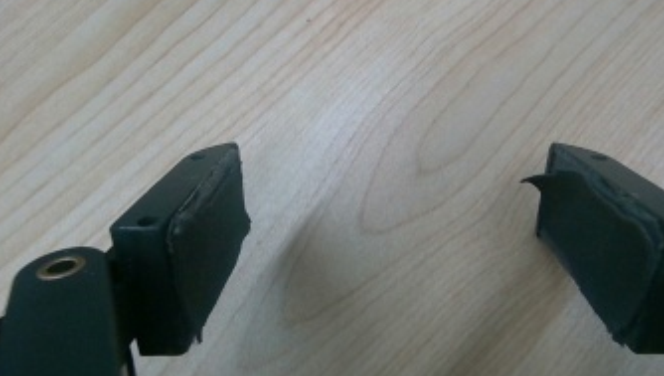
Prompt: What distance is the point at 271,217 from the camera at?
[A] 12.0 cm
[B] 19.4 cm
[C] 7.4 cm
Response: [A] 12.0 cm

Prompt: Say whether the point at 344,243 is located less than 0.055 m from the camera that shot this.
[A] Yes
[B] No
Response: [B] No

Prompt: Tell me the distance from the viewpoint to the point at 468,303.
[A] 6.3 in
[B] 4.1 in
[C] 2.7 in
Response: [B] 4.1 in

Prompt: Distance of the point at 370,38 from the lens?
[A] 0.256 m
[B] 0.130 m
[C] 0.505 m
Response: [B] 0.130 m

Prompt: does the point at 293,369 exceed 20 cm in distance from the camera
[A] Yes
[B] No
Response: [B] No

